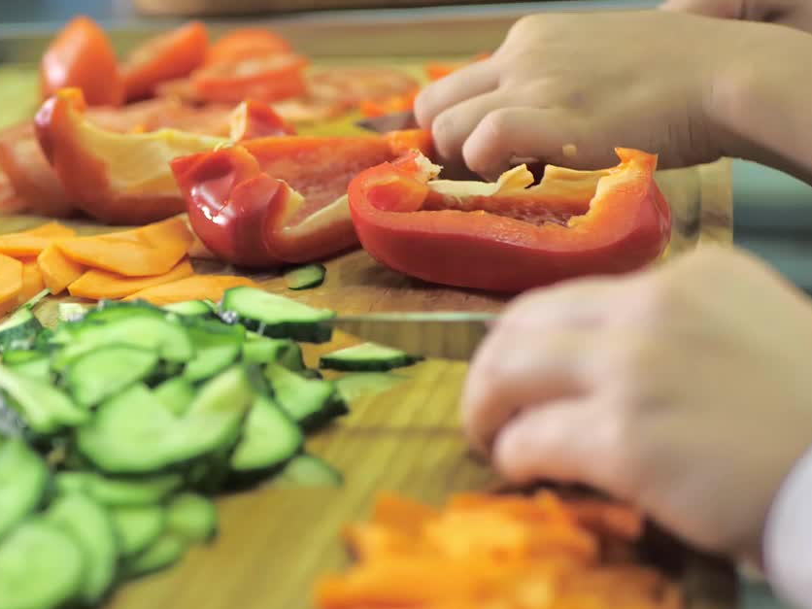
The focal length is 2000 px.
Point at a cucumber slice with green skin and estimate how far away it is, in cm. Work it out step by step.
Location: (165, 431)
Endpoints: (81, 452), (261, 391)
Size in pixels = √((261 − 81)² + (452 − 391)²) = 190 px
True size ≈ 4.9 cm
Depth = focal length × true size ÷ size in pixels = 2000 × 4.9 ÷ 190 = 51.6 cm
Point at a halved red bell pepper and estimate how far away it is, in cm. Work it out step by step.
Location: (512, 222)
Endpoints: (355, 222), (668, 220)
Size in pixels = √((668 − 355)² + (222 − 220)²) = 313 px
True size ≈ 9.8 cm
Depth = focal length × true size ÷ size in pixels = 2000 × 9.8 ÷ 313 = 62.6 cm
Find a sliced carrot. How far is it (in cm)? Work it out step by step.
Location: (192, 288)
Endpoints: (126, 298), (254, 281)
Size in pixels = √((254 − 126)² + (298 − 281)²) = 129 px
True size ≈ 4.1 cm
Depth = focal length × true size ÷ size in pixels = 2000 × 4.1 ÷ 129 = 63.6 cm
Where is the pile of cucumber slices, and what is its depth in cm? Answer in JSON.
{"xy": [85, 447], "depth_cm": 50.9}
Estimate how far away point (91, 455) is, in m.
0.507
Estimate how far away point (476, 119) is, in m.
0.681
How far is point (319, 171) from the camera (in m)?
0.705
